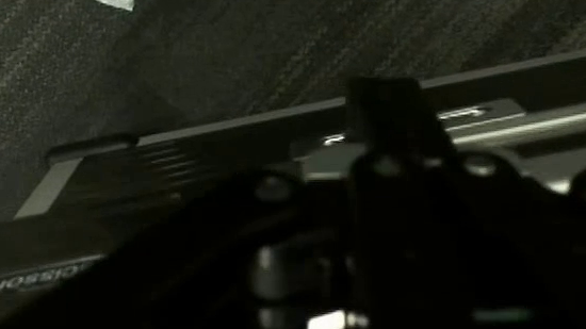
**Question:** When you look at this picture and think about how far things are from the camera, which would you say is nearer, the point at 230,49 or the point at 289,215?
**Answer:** The point at 289,215.

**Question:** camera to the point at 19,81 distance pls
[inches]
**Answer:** Approximately 39.8 in.

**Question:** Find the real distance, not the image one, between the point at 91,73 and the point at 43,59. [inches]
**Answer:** Approximately 2.5 in.

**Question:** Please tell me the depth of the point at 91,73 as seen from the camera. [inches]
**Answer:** Approximately 39.7 in.

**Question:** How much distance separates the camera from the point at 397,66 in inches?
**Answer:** Approximately 39.8 in.

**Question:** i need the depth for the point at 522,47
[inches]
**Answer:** Approximately 39.7 in.

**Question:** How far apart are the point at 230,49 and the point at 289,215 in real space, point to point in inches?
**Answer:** Approximately 35.5 in.

